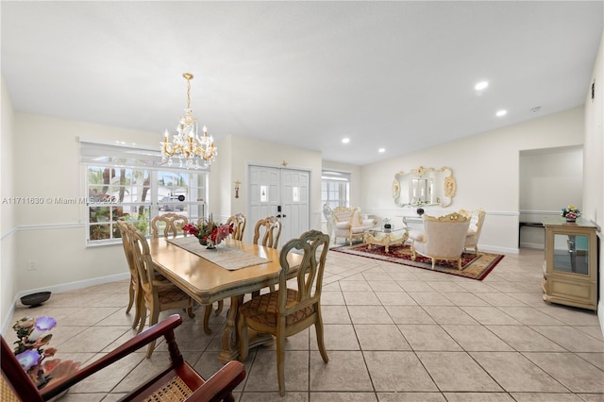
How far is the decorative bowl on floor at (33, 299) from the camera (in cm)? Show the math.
Edge pixels: (20, 302), (51, 294)
Physical size ≈ 35.8 cm
Size in pixels = √((51 - 20)² + (302 - 294)²) = 32 px
Focal length ≈ 240 px
Distance = focal length × physical size / size in pixels = 240 × 35.8 / 32 = 268.5 cm
